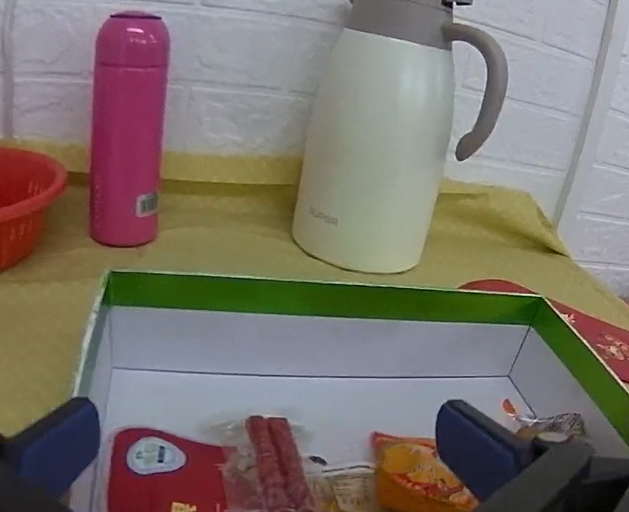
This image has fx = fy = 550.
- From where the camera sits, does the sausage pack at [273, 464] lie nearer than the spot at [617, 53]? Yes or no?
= yes
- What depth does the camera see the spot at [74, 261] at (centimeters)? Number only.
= 42.1
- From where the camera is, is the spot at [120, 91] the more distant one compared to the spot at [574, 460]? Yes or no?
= yes
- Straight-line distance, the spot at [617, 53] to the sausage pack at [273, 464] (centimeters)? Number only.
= 65.8
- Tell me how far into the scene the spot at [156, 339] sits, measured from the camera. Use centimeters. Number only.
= 30.8
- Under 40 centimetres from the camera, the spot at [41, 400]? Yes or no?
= yes
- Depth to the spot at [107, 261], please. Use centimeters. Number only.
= 43.6
